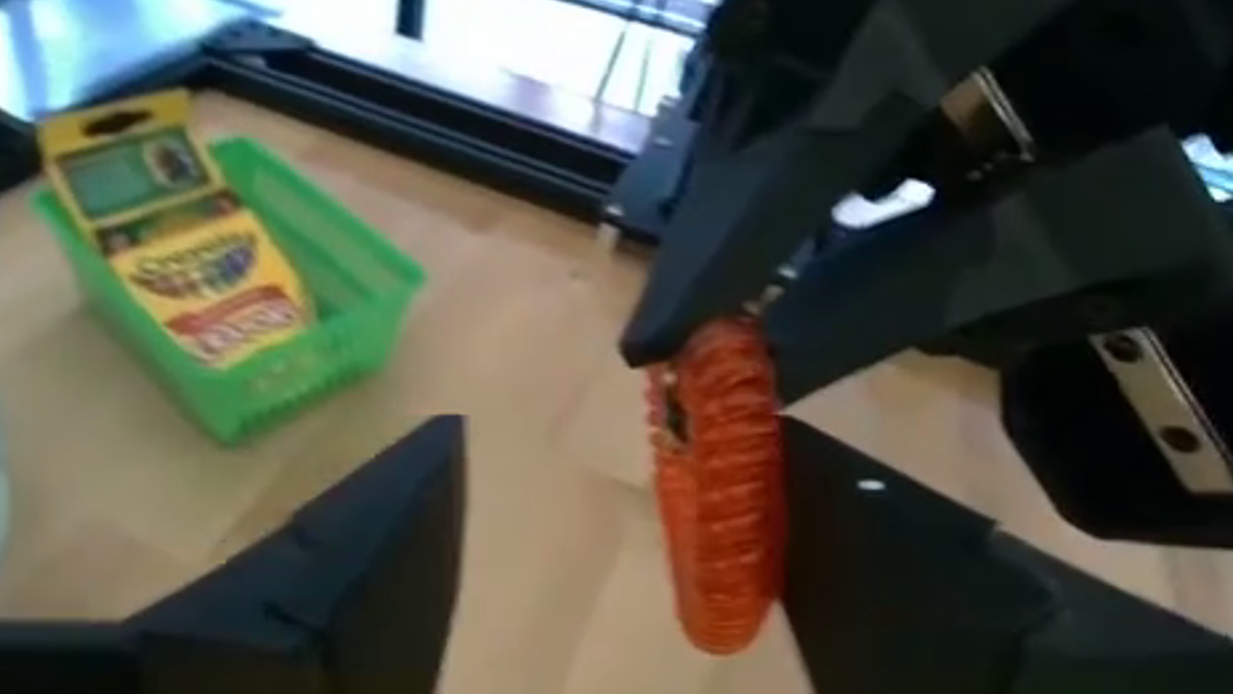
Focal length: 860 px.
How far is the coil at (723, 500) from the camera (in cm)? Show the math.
Actual size ≈ 4.0 cm
Endpoints: (703, 324), (740, 649)
Size in pixels = sqrt((740 - 703)^2 + (649 - 324)^2) = 327 px
Distance = focal length * actual size / size in pixels = 860 * 4.0 / 327 = 10.5 cm
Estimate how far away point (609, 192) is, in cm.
54.4
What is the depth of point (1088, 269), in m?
0.12
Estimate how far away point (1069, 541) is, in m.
0.40
